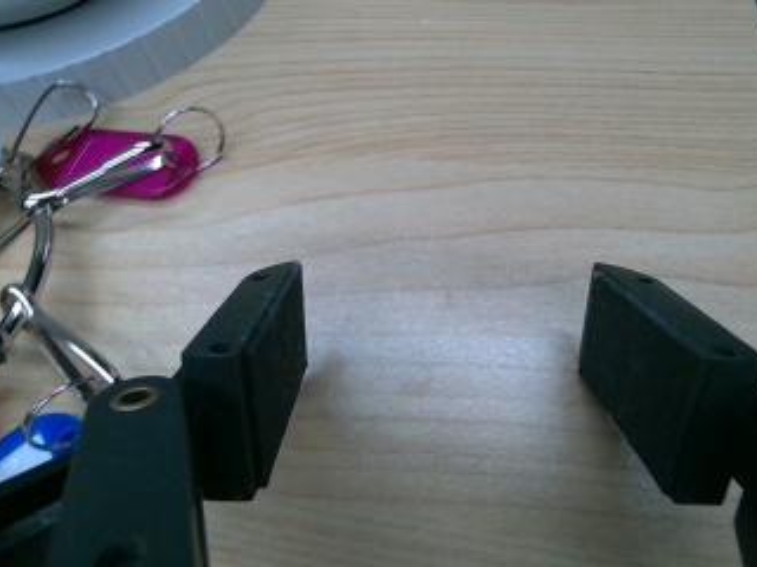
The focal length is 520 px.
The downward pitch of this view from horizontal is 60°.
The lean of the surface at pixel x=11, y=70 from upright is 89°.
